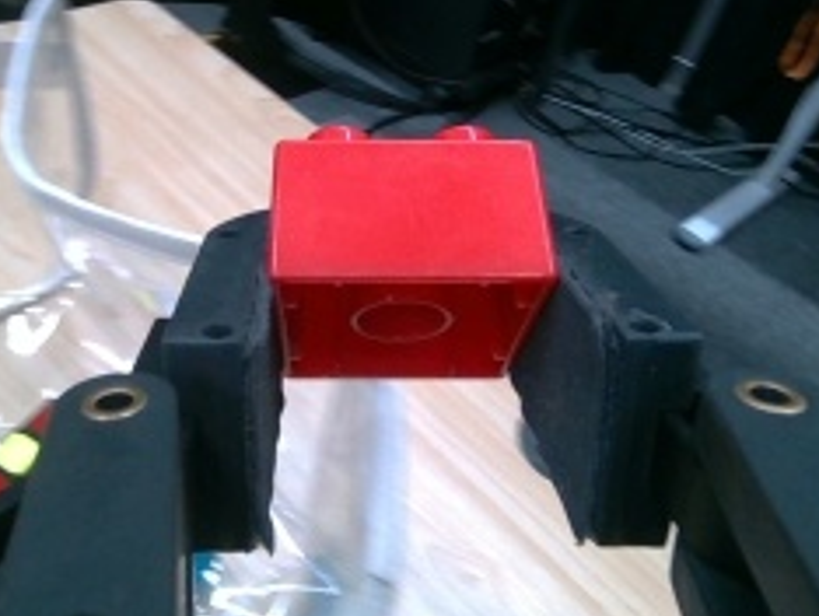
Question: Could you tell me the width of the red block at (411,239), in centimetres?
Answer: 3.2 centimetres.

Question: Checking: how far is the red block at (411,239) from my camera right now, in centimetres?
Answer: 8.7 centimetres.

